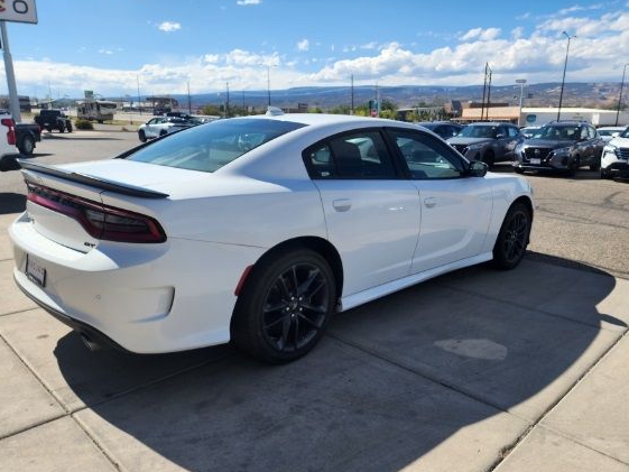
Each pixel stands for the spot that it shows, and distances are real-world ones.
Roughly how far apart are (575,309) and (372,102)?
55.6 m

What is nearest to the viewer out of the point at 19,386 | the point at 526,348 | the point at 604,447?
the point at 604,447

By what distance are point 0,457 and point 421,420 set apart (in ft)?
6.80

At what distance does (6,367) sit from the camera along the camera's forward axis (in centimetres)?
328

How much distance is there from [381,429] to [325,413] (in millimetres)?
324

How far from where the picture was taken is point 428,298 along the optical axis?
15.1 ft

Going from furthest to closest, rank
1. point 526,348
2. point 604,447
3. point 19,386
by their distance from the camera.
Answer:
point 526,348
point 19,386
point 604,447

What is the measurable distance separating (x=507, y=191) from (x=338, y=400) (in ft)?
10.1

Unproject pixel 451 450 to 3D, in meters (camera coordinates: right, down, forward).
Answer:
(0.68, 1.06, 2.57)

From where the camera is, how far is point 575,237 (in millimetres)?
7084

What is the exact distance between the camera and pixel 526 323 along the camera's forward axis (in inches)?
161

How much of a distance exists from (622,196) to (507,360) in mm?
9310

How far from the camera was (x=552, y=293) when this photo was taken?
481 cm

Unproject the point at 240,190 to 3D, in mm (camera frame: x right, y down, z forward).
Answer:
(-422, -263, 2996)

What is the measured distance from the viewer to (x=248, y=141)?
353cm

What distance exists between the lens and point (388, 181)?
386 cm

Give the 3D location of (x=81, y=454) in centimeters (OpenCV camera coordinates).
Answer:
(-110, 104, 249)

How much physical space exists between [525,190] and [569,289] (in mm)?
1130

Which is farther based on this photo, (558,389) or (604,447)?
(558,389)

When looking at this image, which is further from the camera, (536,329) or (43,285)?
(536,329)

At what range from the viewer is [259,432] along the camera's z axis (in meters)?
2.68

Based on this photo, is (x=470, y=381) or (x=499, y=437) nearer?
(x=499, y=437)

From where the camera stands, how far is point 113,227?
270 centimetres
